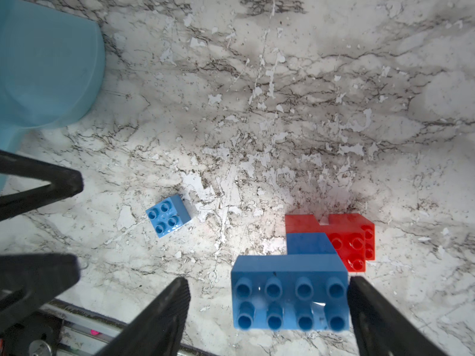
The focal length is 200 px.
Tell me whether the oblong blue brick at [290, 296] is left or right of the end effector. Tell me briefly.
Right, judging by the image.
